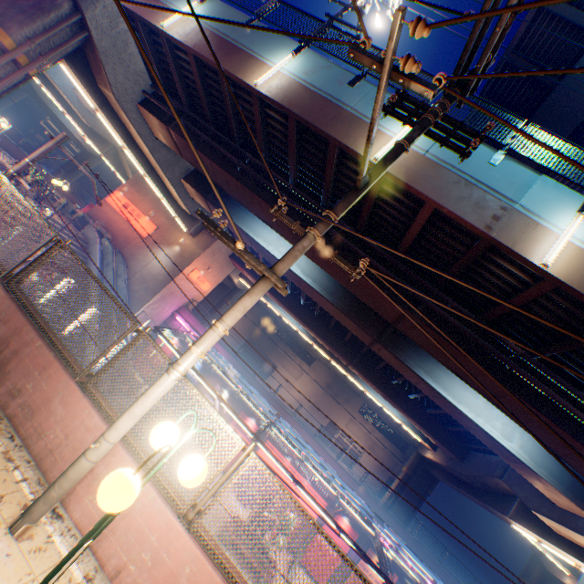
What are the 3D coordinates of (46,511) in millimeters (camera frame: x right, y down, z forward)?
(-2822, 2528, 3363)

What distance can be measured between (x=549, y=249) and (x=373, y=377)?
20184 millimetres

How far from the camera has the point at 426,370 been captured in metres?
14.8

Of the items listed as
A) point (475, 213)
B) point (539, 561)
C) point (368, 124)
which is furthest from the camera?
point (539, 561)

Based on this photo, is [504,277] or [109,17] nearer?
[504,277]

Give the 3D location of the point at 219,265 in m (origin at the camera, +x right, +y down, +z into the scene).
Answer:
(-7.46, -2.77, 30.02)

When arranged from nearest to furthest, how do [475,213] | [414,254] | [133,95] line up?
[475,213], [414,254], [133,95]

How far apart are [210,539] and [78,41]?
17.4 meters

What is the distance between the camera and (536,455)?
13320mm

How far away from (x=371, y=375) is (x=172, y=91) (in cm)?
2420

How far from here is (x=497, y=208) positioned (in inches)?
304

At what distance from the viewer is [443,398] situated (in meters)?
14.6

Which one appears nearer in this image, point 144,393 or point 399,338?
point 144,393

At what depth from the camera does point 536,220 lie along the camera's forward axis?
752 cm

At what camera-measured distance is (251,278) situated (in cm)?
3034

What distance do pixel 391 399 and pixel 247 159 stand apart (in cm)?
2179

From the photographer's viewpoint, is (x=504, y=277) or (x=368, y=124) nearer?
(x=504, y=277)

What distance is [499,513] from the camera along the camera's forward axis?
1886 centimetres

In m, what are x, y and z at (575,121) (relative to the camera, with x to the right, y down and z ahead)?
(14.96, -8.99, 15.42)

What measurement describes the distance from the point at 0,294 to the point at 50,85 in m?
28.9

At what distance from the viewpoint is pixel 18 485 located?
3.71 metres

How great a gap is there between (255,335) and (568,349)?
43.9 metres

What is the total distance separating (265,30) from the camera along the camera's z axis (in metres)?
3.60
